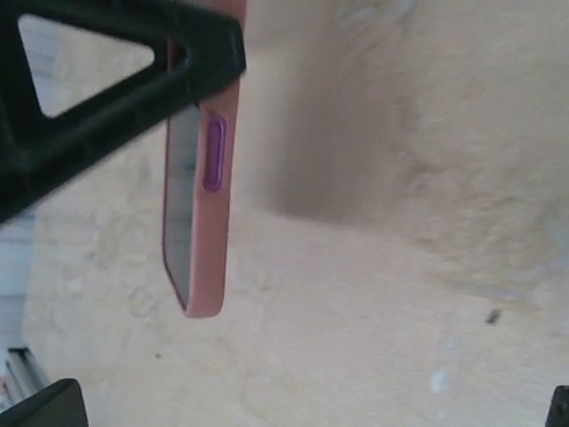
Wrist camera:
### Of point (283, 250) and point (494, 15), which sits deeper in the scene?
Point (283, 250)

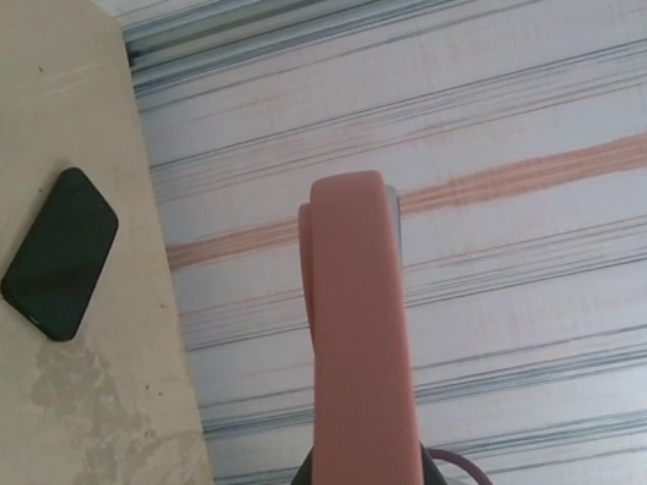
### Of point (194, 240) and point (351, 423), which sits deeper in the scene?
Point (194, 240)

